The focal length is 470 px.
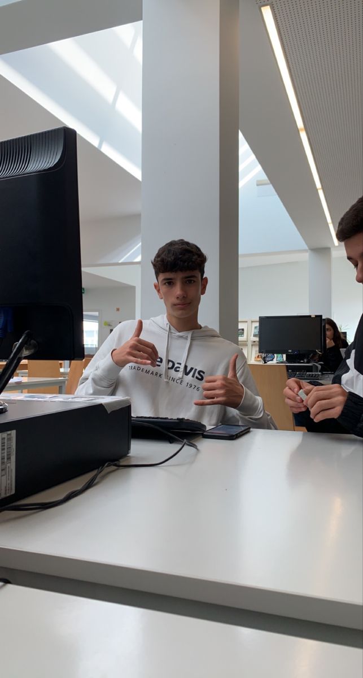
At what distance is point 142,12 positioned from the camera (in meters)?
2.48

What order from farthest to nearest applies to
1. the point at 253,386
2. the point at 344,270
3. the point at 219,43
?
the point at 344,270 → the point at 219,43 → the point at 253,386

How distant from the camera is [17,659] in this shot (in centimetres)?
34

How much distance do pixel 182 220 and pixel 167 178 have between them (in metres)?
0.22

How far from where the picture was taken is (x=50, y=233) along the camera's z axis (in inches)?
28.6

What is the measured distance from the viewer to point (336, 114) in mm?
3967

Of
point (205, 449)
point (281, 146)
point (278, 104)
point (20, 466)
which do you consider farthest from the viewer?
point (281, 146)

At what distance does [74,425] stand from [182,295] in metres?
0.91

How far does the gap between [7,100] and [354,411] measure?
430cm

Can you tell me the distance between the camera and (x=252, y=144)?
4.51 metres

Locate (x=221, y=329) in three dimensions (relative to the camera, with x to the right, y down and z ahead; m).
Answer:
(0.18, -0.05, 2.14)

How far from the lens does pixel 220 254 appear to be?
2119mm

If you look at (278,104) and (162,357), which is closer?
(162,357)

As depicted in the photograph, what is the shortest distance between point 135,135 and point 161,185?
12.6ft

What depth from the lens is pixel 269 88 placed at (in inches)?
141

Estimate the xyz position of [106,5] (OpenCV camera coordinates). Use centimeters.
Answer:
(-41, -184, 258)

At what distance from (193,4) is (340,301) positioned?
8470mm

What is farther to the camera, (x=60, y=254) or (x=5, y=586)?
(x=60, y=254)

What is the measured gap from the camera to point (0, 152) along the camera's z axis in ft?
2.58

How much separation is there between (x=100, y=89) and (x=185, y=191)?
10.8ft

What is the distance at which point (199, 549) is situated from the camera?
1.49 ft

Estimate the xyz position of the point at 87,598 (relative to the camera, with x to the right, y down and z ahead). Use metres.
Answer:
(-0.08, 0.23, 0.42)

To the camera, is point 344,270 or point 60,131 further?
point 344,270
